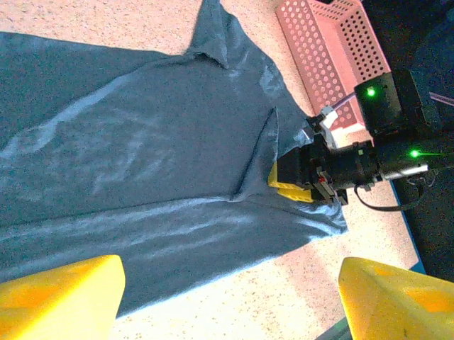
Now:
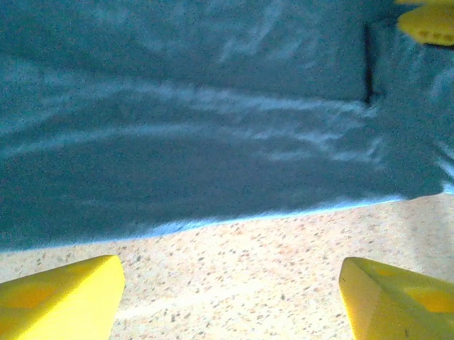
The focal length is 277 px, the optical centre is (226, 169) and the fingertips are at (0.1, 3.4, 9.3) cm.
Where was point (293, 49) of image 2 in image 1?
[156, 167]
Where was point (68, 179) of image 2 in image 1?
out of view
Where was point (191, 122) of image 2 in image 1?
[73, 247]
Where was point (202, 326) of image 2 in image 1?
out of view
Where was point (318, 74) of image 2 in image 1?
[181, 180]
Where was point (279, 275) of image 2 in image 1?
out of view
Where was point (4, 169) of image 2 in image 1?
out of view
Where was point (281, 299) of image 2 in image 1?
out of view
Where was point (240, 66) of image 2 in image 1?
[111, 192]
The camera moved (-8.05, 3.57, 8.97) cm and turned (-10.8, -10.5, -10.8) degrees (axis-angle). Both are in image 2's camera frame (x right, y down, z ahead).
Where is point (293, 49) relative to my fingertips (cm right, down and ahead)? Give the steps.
Same point in image 1: (156, 167)
Lens distortion: small
With the camera's turn undone = (156, 167) rotated by (10.8, 10.5, 10.8) degrees = (214, 107)
Parallax in x = 214 - 293 = -79 px
Pixels from centre = 214 - 226 = -12 px
Depth = (focal length * move right - pixels from centre * move ahead) / parallax = (277 * (-8.05) - (-12) * 8.97) / (-79) = (-2229.85 - (-107.64)) / (-79) = -2122.21 / (-79) = 26.9 cm
Right of the camera = (x - centre x) * depth / focal length = (293 - 226) * 26.9 / 277 = 6.5 cm
Down from the camera = (y - centre y) * depth / focal length = (49 - 169) * 26.9 / 277 = -11.7 cm
Offset = (right, down, depth) - fingertips = (6.5, -11.7, 26.9) - (0.1, 3.4, 9.3) = (6.4, -15.1, 17.6) cm
Would closing now pinch that exact spot? no
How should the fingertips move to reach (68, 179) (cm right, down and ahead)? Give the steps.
Same point in image 1: out of view, so can't triangulate
Depth by eye: about 18.0 cm
Right of the camera = (x - centre x) * depth / focal length = (68 - 226) * 18.0 / 277 = -10.3 cm
Down from the camera = (y - centre y) * depth / focal length = (179 - 169) * 18.0 / 277 = 0.6 cm
Offset = (right, down, depth) - fingertips = (-10.3, 0.6, 18.0) - (0.1, 3.4, 9.3) = (-10.4, -2.8, 8.7) cm
Would closing now pinch that exact spot? no
